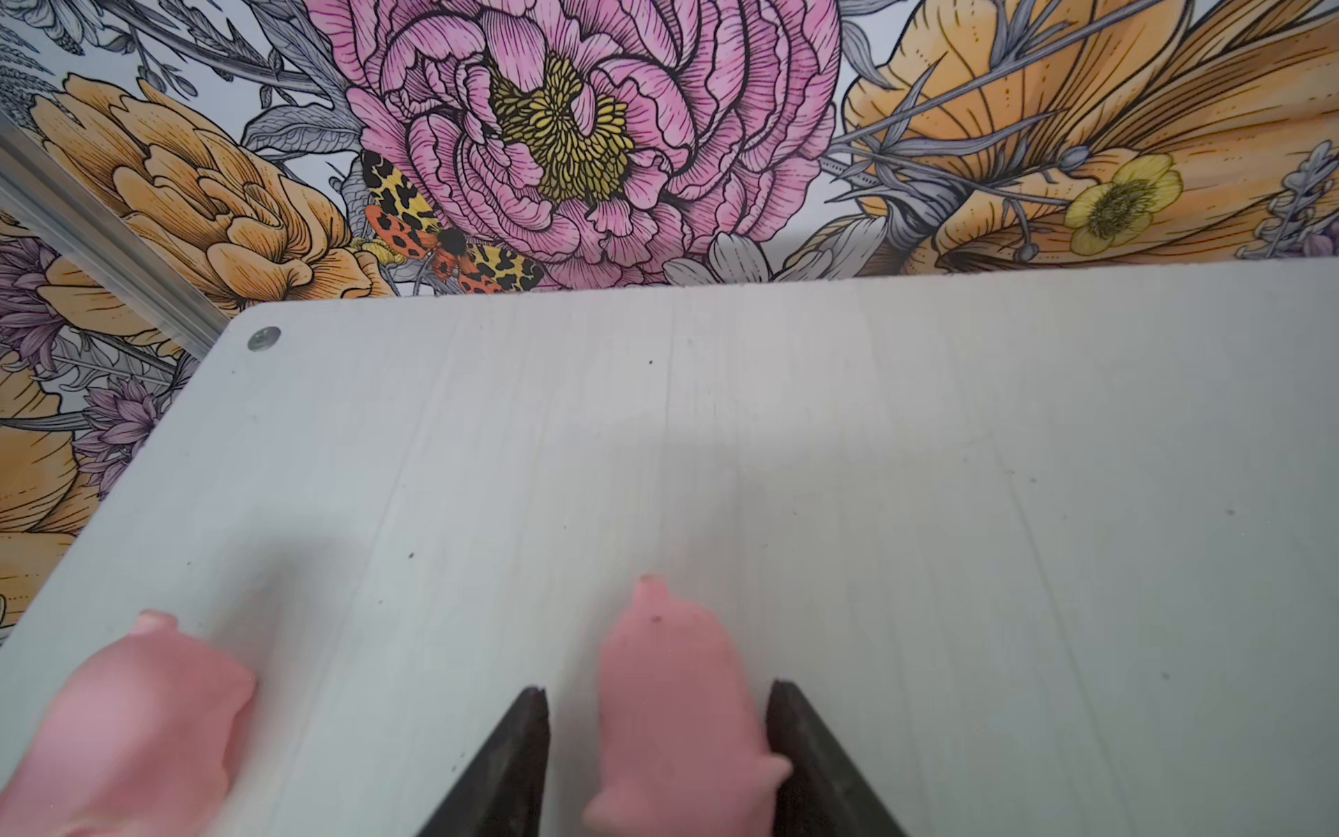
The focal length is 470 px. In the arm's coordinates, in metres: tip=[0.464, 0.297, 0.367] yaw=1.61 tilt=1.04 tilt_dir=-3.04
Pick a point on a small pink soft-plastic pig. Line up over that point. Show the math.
Small pink soft-plastic pig: pixel (123, 762)
Where the gripper would land: (655, 714)
Error right in the image ≈ -0.096 m
Error up in the image ≈ -0.007 m
Image right, in the arm's axes = (cos(yaw), sin(yaw)) = (cos(1.61), sin(1.61)) = (-0.039, 0.999)
Image up, in the arm's axes = (-sin(yaw), cos(yaw)) = (-0.999, -0.039)
Move = error right × image right + error up × image up = -0.096 × (-0.039, 0.999) + (-0.007) × (-0.999, -0.039) = (0.011, -0.096) m
Goal = tip + move = (0.464, 0.297) + (0.011, -0.096) = (0.475, 0.201) m
Distance to move = √(0.011² + (-0.096)²) = 0.097 m
Lined up to begin with (within 0.02 m)? 0.097 ≥ 0.02, so no
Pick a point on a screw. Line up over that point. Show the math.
Screw: pixel (267, 335)
Where the gripper would land: (655, 714)
Error right in the image ≈ -0.148 m
Error up in the image ≈ 0.122 m
Image right, in the arm's axes = (cos(yaw), sin(yaw)) = (cos(1.61), sin(1.61)) = (-0.039, 0.999)
Image up, in the arm's axes = (-sin(yaw), cos(yaw)) = (-0.999, -0.039)
Move = error right × image right + error up × image up = -0.148 × (-0.039, 0.999) + 0.122 × (-0.999, -0.039) = (-0.116, -0.153) m
Goal = tip + move = (0.464, 0.297) + (-0.116, -0.153) = (0.348, 0.144) m
Distance to move = √((-0.116)² + (-0.153)²) = 0.192 m
Lined up to begin with (within 0.02 m)? 0.192 ≥ 0.02, so no
